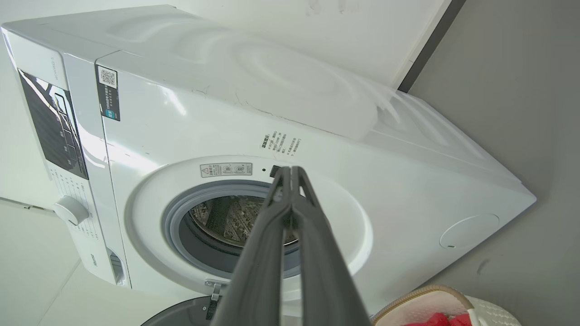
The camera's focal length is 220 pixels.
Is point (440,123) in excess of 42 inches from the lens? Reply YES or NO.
NO.
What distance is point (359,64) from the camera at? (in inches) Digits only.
32.7
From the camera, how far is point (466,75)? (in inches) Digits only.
24.4
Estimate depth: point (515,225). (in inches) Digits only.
16.4
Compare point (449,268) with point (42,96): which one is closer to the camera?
point (42,96)
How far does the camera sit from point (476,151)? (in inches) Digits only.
19.3
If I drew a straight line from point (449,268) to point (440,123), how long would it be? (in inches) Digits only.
14.8
